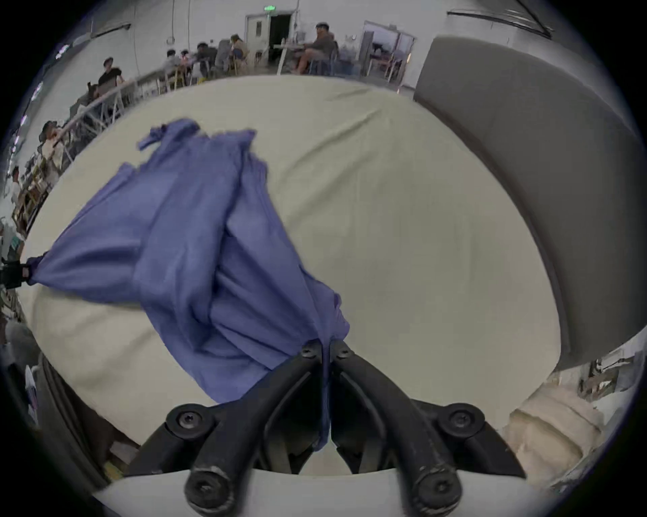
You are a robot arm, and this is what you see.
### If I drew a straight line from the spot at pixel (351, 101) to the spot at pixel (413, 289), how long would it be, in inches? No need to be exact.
The straight-line distance between the spot at pixel (351, 101) and the spot at pixel (413, 289) is 26 in.

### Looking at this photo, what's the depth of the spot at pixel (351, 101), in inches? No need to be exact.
Along the camera's viewing axis, the spot at pixel (351, 101) is 20 in out.

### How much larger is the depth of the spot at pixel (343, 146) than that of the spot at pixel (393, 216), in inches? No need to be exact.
Measured from the camera, the spot at pixel (343, 146) sits behind the spot at pixel (393, 216) by 3 in.

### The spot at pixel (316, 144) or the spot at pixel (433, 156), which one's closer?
When the spot at pixel (433, 156) and the spot at pixel (316, 144) are compared by distance to the camera, the closer is the spot at pixel (316, 144).

